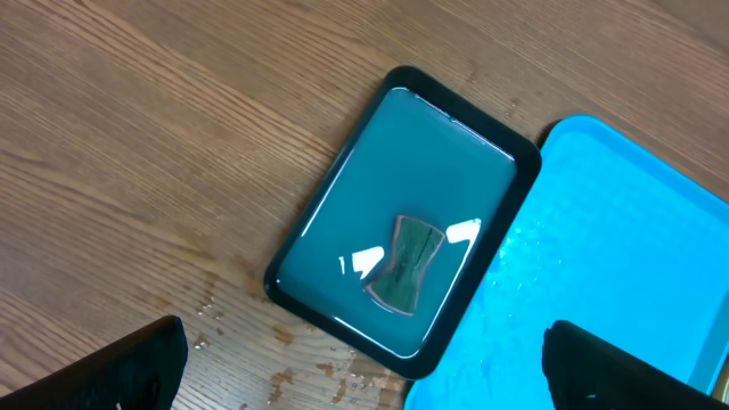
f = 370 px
how much further does the gripper need to advance to be level with the turquoise tray at pixel (615, 262)
1: 15 centimetres
2: 28 centimetres
3: 8 centimetres
4: 5 centimetres
-> 2: 28 centimetres
How big is the sideways gap from the hand to the dark tray at pixel (313, 216), and which way?
1: left by 5 centimetres
2: right by 5 centimetres
-> 1: left by 5 centimetres
Where does the turquoise tray at pixel (615, 262) sit, left or right, with respect to the gripper?
1: left
2: right
-> 2: right
Quick check: fingertips to the dark tray at pixel (313, 216), along the approach axis, how far?
1: 15 centimetres
2: 27 centimetres
-> 2: 27 centimetres
